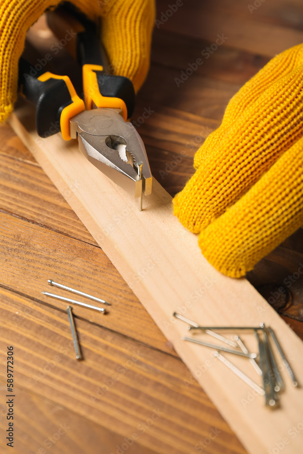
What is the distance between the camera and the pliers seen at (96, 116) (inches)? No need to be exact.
12 inches
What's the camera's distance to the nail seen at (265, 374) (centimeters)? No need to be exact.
26 centimeters
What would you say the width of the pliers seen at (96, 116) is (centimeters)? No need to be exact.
5 centimeters
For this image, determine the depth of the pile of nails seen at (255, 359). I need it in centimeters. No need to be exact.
26 centimeters
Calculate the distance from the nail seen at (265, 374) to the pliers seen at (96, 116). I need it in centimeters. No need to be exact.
15 centimeters
